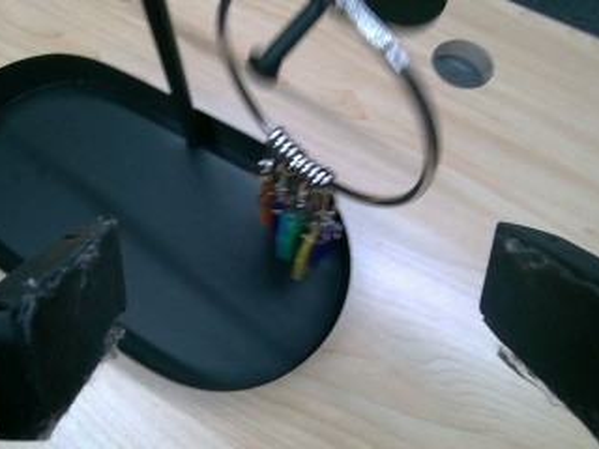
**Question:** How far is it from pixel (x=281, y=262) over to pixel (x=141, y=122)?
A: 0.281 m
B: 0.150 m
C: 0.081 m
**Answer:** B

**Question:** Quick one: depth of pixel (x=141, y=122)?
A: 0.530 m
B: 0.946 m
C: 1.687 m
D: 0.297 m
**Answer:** D

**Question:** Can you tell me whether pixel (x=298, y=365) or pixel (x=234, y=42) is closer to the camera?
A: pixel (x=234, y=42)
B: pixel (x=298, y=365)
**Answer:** B

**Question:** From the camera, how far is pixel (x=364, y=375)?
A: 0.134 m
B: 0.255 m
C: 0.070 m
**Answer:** B

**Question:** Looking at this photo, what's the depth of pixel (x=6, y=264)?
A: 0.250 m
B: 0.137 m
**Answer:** A

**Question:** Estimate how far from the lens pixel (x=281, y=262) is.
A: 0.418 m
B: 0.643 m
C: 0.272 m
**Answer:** C

